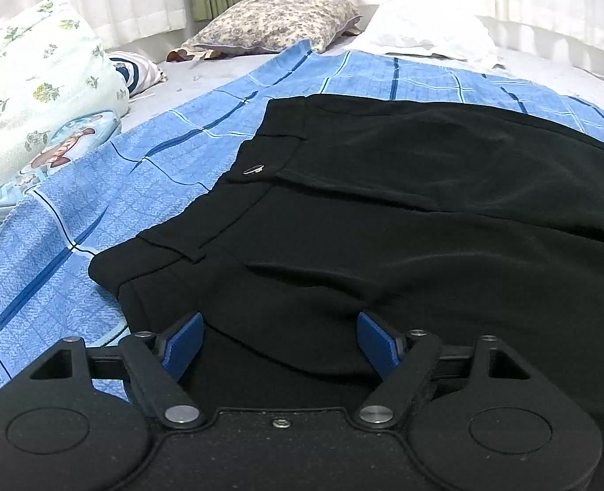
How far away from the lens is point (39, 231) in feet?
0.648

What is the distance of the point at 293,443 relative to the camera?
0.169 ft

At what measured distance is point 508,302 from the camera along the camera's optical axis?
152mm

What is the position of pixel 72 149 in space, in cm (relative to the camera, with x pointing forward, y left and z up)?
(26.9, 23.3, 9.7)

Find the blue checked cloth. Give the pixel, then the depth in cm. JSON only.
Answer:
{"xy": [74, 207], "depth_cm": 23.0}

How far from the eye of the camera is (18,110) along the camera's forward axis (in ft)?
1.017

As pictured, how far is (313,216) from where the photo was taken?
21.3 centimetres

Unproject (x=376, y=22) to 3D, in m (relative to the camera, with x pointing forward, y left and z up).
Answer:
(0.769, -0.221, 0.626)

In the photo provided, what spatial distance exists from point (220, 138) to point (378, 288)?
0.270 m

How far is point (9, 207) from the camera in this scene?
7.62 inches

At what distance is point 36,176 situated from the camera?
22.7cm

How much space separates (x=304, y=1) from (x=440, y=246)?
1.047m

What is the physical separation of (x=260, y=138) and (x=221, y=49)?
0.778 m

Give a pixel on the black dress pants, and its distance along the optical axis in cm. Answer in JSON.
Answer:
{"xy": [393, 207], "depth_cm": 21.7}

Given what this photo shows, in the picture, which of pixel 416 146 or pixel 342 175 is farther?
pixel 416 146

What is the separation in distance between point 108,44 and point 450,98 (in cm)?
122.9

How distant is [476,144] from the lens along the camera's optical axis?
282 mm

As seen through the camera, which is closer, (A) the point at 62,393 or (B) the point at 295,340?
(A) the point at 62,393

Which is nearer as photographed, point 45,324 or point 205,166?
point 45,324
